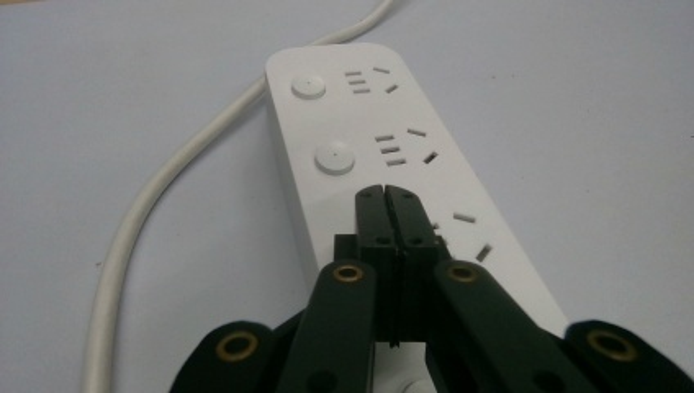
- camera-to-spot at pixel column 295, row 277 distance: 14cm
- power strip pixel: column 360, row 123
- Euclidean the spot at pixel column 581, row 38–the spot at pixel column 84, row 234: 34cm
